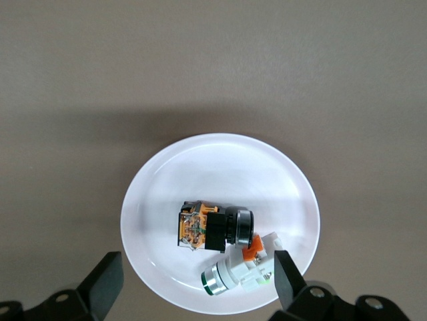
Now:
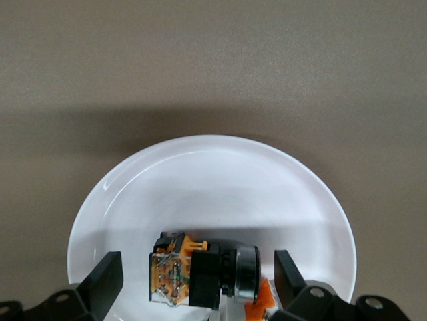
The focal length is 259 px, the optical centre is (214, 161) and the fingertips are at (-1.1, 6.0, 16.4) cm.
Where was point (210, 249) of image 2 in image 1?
[219, 211]
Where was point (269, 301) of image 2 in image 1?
[259, 248]
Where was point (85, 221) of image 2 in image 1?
[132, 192]
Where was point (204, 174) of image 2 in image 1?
[215, 160]
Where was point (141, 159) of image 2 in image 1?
[171, 150]
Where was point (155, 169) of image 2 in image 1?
[181, 156]
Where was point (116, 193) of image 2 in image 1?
[153, 173]
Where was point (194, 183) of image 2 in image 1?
[208, 166]
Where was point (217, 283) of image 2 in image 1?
[224, 234]
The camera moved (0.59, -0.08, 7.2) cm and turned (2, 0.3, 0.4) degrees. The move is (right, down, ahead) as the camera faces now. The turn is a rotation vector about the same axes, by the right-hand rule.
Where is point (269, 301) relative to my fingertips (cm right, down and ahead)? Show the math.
Same point in image 1: (259, 248)
Lens distortion: small
With the camera's turn undone = (259, 248) rotated by (-2, -0.3, -0.4) degrees = (259, 258)
Parallax in y = 258 - 301 = -43 px
Pixels from centre = 258 - 161 = 97 px
Depth = (focal length · move down - pixels from centre · move ahead) / parallax = (259 · (-0.08) - 97 · 7.2) / (-43) = (-20.72 - 698.4) / (-43) = -719.12 / (-43) = 16.7 cm
Right of the camera = (x - centre x) · depth / focal length = (269 - 214) · 16.7 / 259 = 3.5 cm
Down from the camera = (y - centre y) · depth / focal length = (301 - 161) · 16.7 / 259 = 9.0 cm
From the fingertips = (right, down, depth) - fingertips = (3.5, 9.0, 16.7) - (-1.1, 6.0, 16.4) = (4.6, 3.0, 0.3) cm
If I closed now, would that point be between the fingertips? no
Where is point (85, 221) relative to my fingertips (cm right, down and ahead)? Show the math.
Same point in image 1: (132, 192)
Lens distortion: small
With the camera's turn undone = (132, 192) rotated by (-2, -0.3, -0.4) degrees = (130, 202)
Parallax in x = 130 - 85 = 45 px
Pixels from centre = 130 - 214 = -84 px
Depth = (focal length · move right - pixels from centre · move ahead) / parallax = (259 · 0.59 - (-84) · 7.2) / 45 = (152.81 - (-604.8)) / 45 = 757.61 / 45 = 16.8 cm
Right of the camera = (x - centre x) · depth / focal length = (85 - 214) · 16.8 / 259 = -8.4 cm
Down from the camera = (y - centre y) · depth / focal length = (221 - 161) · 16.8 / 259 = 3.9 cm
From the fingertips = (right, down, depth) - fingertips = (-8.4, 3.9, 16.8) - (-1.1, 6.0, 16.4) = (-7.3, -2.1, 0.4) cm
If I closed now, would that point be between the fingertips? no
